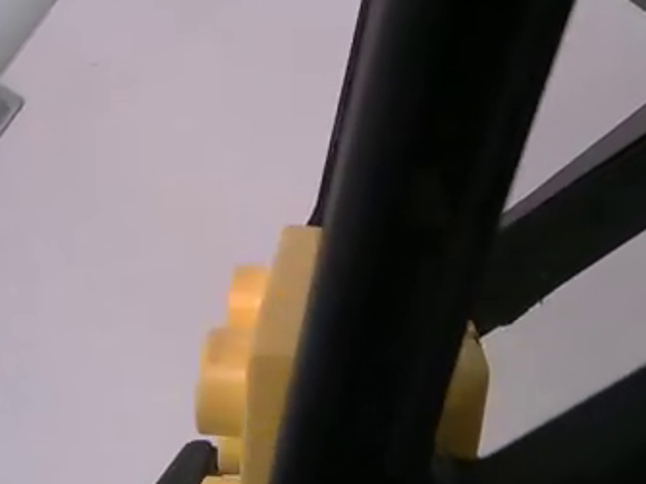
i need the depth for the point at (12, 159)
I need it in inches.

15.4 in.

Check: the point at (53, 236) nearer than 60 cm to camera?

Yep.

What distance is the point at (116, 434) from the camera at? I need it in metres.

0.312 m.

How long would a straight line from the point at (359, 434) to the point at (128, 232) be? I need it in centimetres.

31.3 cm.

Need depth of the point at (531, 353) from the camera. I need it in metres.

0.268 m.

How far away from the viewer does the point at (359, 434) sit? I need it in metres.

0.049 m.

